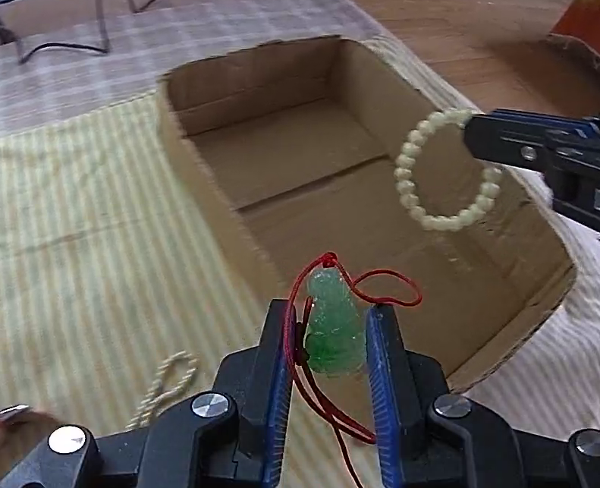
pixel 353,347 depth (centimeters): 12.2
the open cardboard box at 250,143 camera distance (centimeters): 33.8
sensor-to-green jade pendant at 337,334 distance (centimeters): 12.3
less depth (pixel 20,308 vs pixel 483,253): pixel 20,308
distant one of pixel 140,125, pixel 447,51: pixel 447,51
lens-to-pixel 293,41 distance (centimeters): 32.8
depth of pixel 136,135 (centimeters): 33.2
